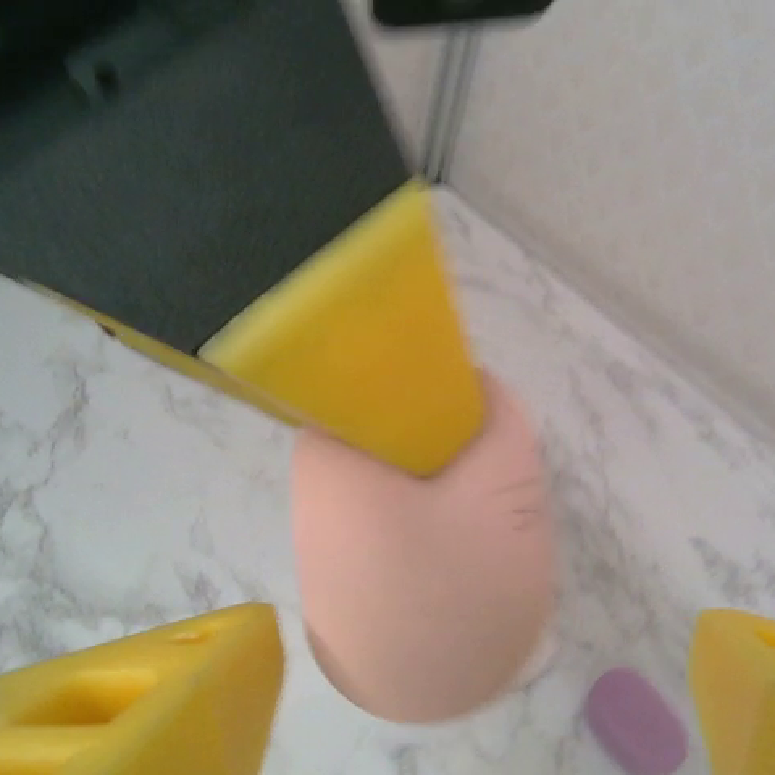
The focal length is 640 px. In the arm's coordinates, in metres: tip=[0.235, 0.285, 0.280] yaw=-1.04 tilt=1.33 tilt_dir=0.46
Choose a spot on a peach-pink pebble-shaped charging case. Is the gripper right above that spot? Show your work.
Peach-pink pebble-shaped charging case: at (427, 573)
Going straight down, the gripper lands at: (478, 647)
Error right in the picture ≈ -0.010 m
Error up in the picture ≈ 0.007 m
Picture right, in the arm's axes = (cos(yaw), sin(yaw)) = (cos(-1.04), sin(-1.04)) = (0.506, -0.862)
Picture up, in the arm's axes = (-sin(yaw), cos(yaw)) = (0.862, 0.506)
Move = error right * picture right + error up * picture up = -0.010 * (0.506, -0.862) + 0.007 * (0.862, 0.506) = (0.001, 0.012) m
Goal = tip + move = (0.235, 0.285) + (0.001, 0.012) = (0.236, 0.297) m
Length of the move = sqrt(0.001^2 + 0.012^2) = 0.012 m
Lined up (within 0.02 m)? 0.012 < 0.02, so yes
